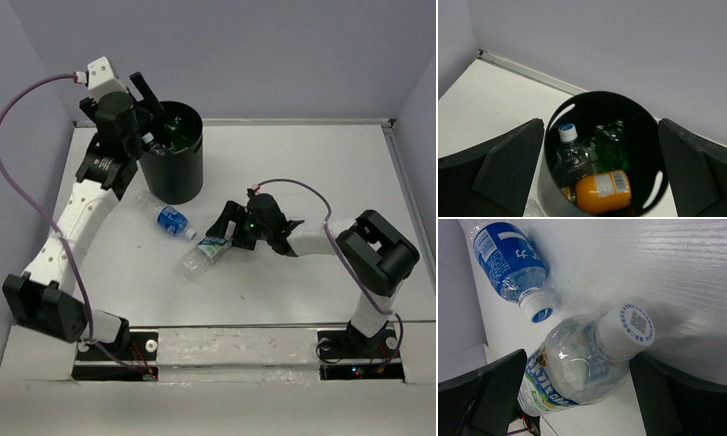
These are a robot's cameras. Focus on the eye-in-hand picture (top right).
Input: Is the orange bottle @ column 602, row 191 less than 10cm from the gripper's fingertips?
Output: No
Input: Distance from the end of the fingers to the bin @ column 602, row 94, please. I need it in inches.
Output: 8.1in
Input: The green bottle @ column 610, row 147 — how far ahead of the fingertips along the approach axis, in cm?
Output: 10.8cm
